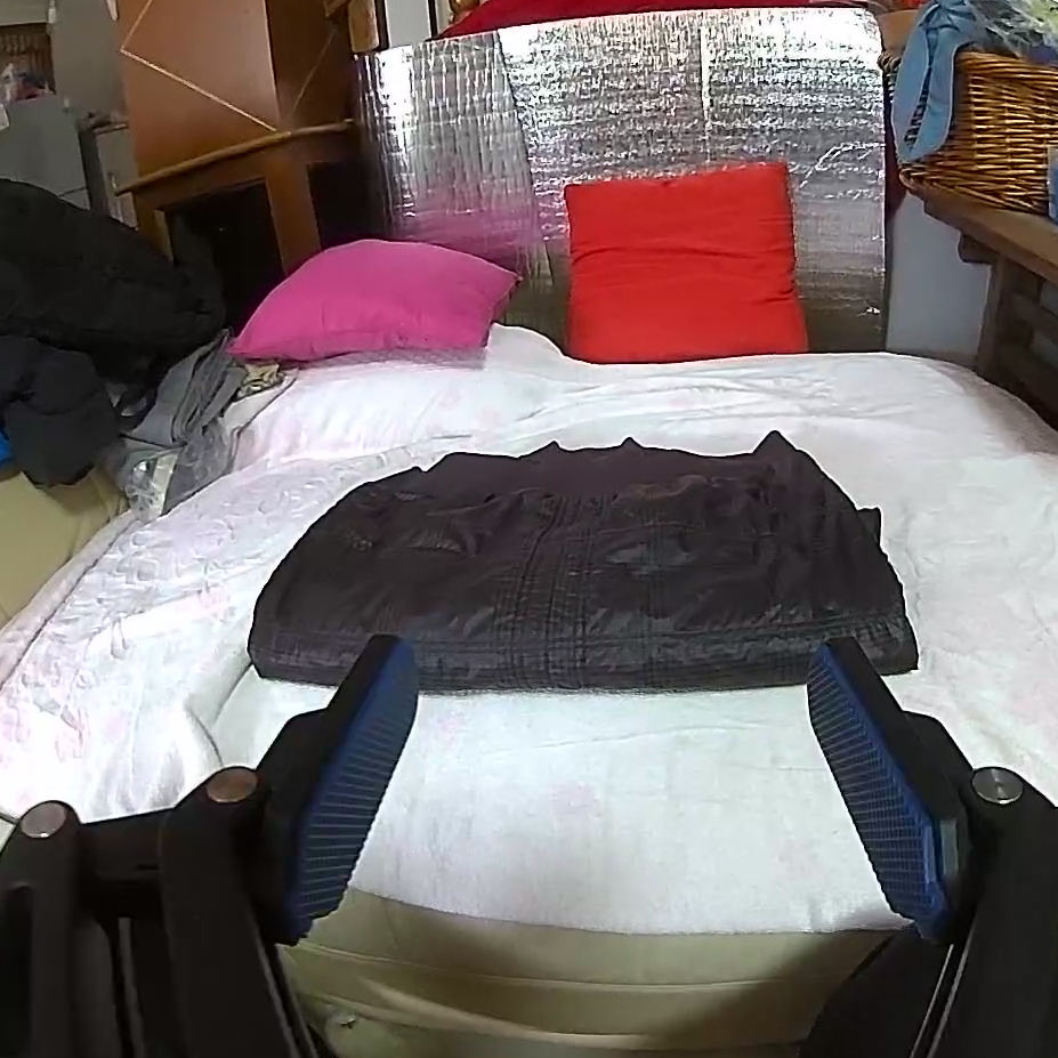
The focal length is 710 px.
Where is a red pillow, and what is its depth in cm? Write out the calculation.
Location: (685, 266)
Edge pixels: (571, 273), (793, 257)
Span in the image = √((793 − 571)² + (273 − 257)²) = 223 px
True span ≈ 37.5 cm
Distance = focal length × true span ÷ span in the image = 710 × 37.5 ÷ 223 = 119.4 cm
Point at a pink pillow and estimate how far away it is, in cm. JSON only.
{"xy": [355, 297], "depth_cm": 93.6}
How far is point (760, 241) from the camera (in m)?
1.110
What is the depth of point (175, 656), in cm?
54.0
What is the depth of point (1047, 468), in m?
0.698
